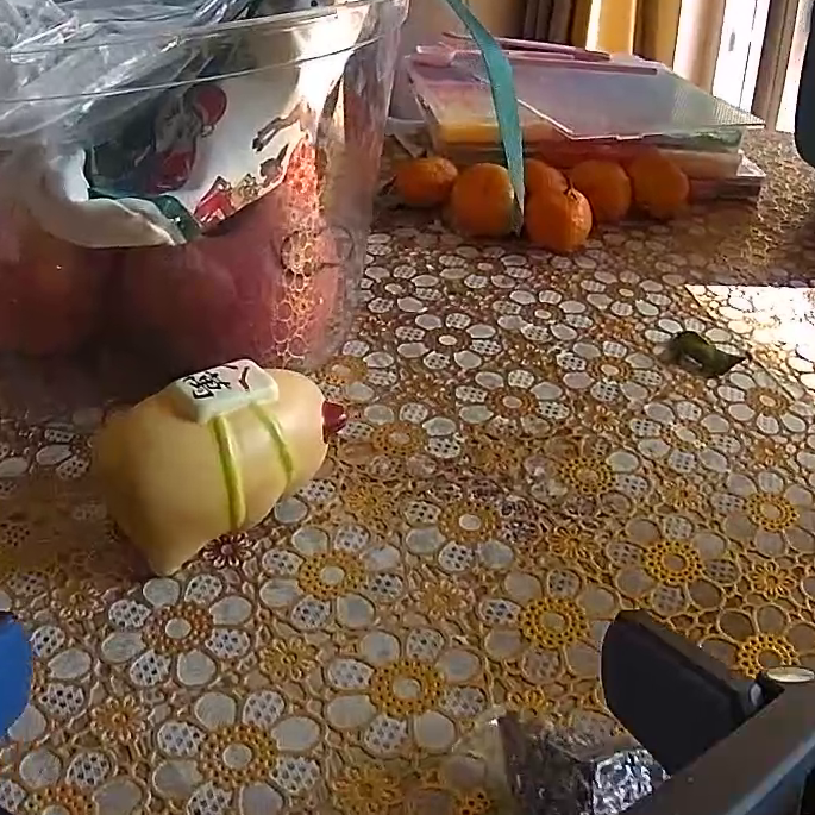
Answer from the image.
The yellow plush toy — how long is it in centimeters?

7.2 centimeters.

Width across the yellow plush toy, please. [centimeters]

4.7 centimeters.

